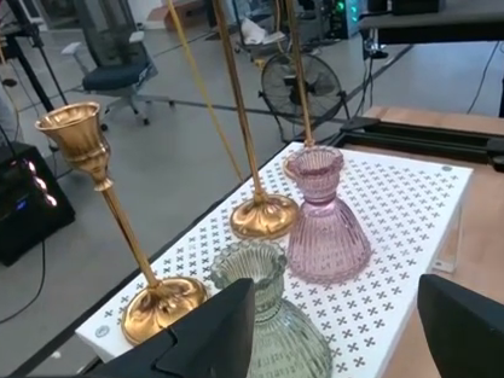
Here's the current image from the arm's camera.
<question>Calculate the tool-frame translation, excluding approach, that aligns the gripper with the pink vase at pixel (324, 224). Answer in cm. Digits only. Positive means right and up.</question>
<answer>[0.9, -4.4]</answer>
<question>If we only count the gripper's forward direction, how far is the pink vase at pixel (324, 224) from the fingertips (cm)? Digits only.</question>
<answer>17.2</answer>
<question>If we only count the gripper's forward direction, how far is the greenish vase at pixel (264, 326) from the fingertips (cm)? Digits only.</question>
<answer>8.1</answer>
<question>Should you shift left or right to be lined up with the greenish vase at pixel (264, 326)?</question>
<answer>left</answer>
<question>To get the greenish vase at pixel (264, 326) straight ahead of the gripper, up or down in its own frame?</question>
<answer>down</answer>
